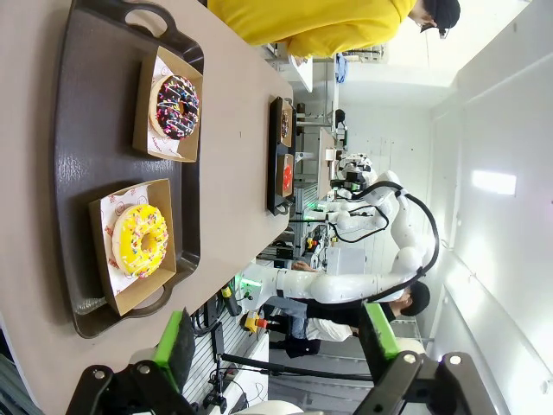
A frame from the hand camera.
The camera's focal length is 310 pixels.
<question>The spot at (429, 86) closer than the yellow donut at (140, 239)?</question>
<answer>nope</answer>
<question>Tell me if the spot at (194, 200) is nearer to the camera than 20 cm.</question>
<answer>nope</answer>
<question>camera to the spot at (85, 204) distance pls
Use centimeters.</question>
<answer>31.1 cm</answer>
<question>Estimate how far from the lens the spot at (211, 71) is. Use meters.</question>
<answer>0.566 m</answer>
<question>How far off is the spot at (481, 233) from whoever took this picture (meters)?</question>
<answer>3.017 m</answer>
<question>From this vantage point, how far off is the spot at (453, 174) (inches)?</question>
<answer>164.5 in</answer>
